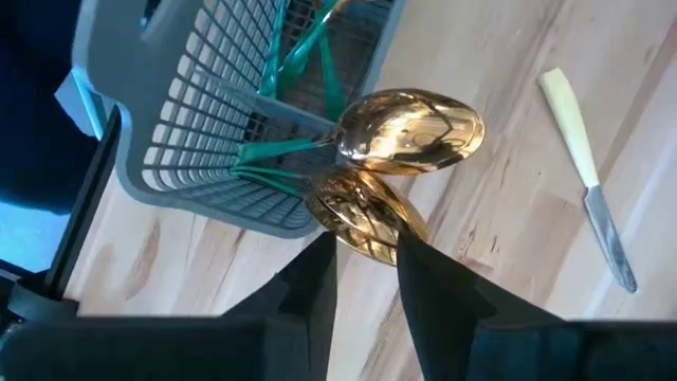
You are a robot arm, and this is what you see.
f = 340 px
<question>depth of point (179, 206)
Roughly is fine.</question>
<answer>Roughly 15 cm from the viewpoint.</answer>
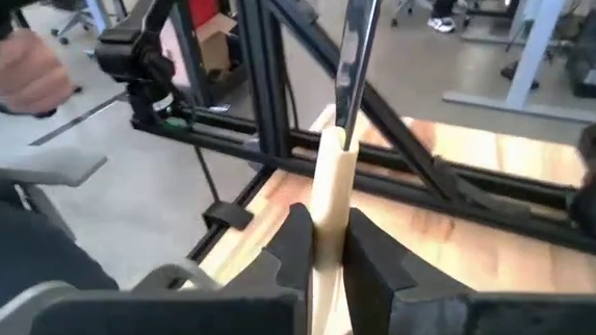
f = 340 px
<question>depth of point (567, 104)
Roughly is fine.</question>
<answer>Roughly 178 cm from the viewpoint.</answer>
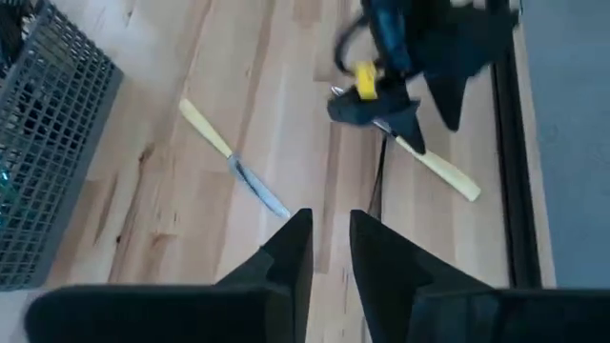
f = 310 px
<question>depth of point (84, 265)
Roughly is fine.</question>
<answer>Roughly 36 cm from the viewpoint.</answer>
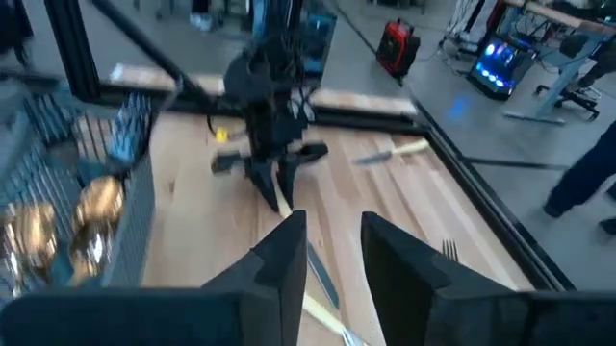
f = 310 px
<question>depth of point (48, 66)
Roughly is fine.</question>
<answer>Roughly 187 cm from the viewpoint.</answer>
